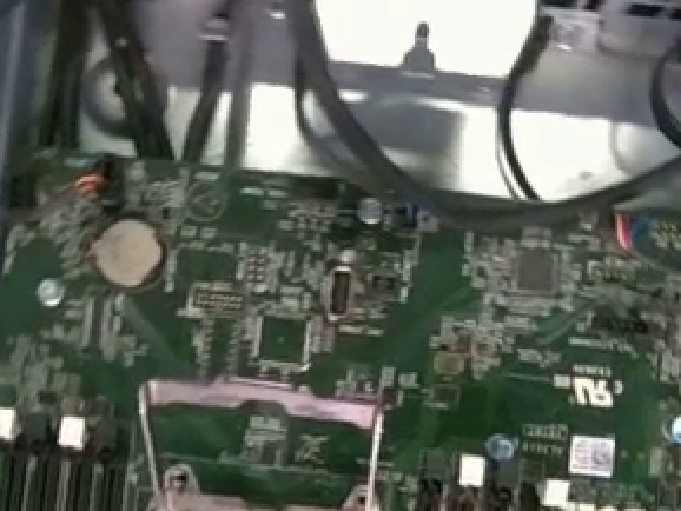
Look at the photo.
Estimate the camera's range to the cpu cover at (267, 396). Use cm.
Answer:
The cpu cover at (267, 396) sits about 28.1 centimeters away.
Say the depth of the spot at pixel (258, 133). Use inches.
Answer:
It's about 12.0 inches away.
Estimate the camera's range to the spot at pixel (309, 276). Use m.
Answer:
0.285 meters.
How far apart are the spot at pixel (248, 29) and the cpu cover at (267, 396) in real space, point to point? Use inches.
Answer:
That's roughly 4.7 inches.
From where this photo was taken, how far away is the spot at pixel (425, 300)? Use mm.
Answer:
284 millimeters.
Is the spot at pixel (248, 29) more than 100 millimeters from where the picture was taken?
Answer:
yes
